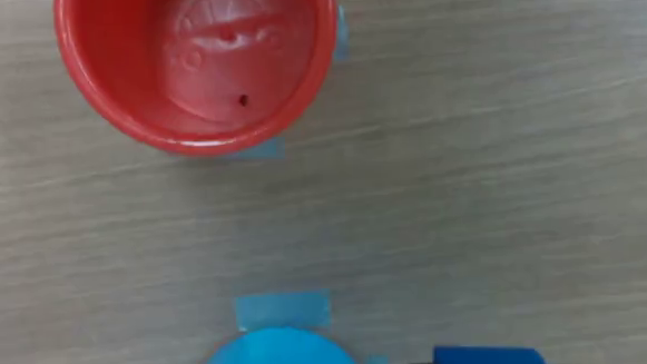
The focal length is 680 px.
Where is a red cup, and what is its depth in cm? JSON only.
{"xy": [196, 10], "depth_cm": 29.9}
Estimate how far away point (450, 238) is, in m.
0.320
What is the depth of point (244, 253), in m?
0.319
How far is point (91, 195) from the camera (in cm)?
31.4
